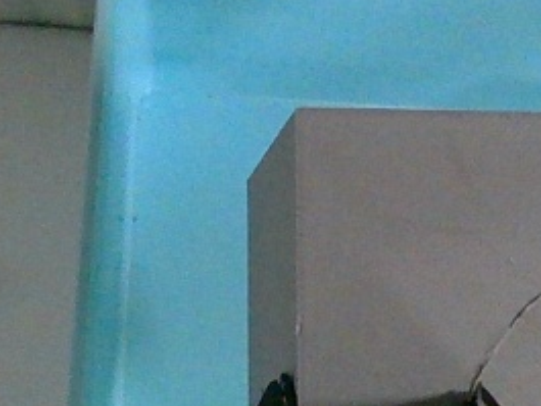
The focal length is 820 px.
Input: In terms of distance to the camera, which is greater: the spot at pixel x=531, y=272 or the spot at pixel x=82, y=247? Answer in JSON.
Output: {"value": "spot at pixel x=82, y=247"}
Input: Depth to the spot at pixel x=221, y=154, please. I need it in inches. Answer in JSON.
Output: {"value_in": 13.3}
Input: Could you estimate how far the spot at pixel x=527, y=288 is from the camera (inches)? Answer in JSON.
Output: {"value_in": 3.7}
